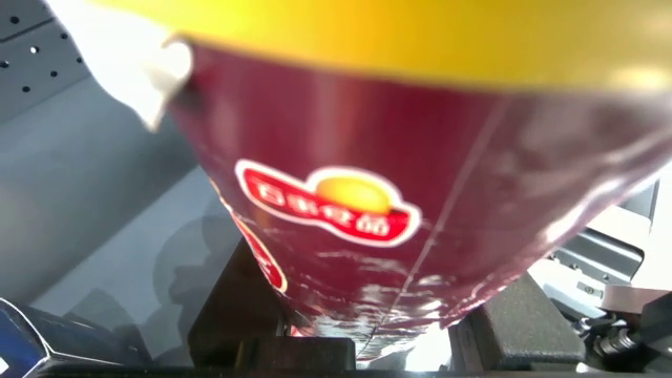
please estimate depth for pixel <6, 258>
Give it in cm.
21.7 cm from the camera.
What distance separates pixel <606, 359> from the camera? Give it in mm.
I'd estimate 347 mm.
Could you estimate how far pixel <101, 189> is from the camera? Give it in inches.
It's 10.0 in away.
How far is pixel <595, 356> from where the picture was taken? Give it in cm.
Looks like 35.4 cm.
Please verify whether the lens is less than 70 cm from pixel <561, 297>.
yes
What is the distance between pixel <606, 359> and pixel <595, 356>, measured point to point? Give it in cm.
Just about 0.9 cm.
